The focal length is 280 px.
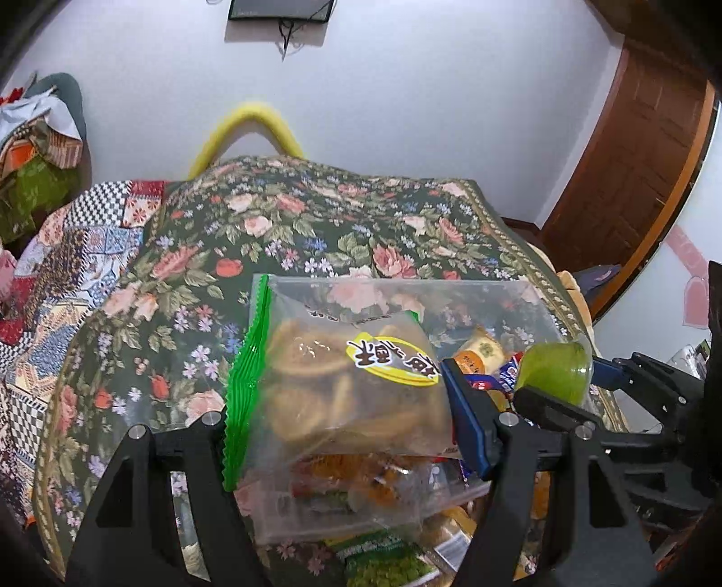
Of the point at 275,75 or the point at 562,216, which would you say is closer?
the point at 275,75

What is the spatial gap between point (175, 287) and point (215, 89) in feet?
3.621

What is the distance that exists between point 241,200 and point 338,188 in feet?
0.743

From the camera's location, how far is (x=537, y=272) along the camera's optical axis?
15.11 inches

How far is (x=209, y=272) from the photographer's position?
24.1 centimetres

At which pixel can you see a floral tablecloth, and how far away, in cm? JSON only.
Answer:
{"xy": [293, 235], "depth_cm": 29.8}

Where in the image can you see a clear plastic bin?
(406,294)

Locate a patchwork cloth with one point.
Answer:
[68,253]

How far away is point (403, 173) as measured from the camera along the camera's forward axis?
138.4cm

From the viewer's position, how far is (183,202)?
1.132 feet

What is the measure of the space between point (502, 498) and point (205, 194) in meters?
0.449

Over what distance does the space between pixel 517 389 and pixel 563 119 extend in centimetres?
206.3

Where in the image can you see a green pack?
(384, 560)

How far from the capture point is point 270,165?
19.08 inches

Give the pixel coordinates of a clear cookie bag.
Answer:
(348, 384)

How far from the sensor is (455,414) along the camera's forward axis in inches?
3.31

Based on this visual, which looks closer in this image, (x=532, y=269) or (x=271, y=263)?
(x=271, y=263)

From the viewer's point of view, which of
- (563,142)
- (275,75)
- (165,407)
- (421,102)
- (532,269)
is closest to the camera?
(165,407)

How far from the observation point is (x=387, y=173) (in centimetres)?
136.4

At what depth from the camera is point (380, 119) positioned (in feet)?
3.696

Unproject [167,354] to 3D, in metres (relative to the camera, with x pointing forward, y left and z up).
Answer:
(0.183, 0.159, -0.051)

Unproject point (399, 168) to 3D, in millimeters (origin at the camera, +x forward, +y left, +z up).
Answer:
(1361, -200, 652)
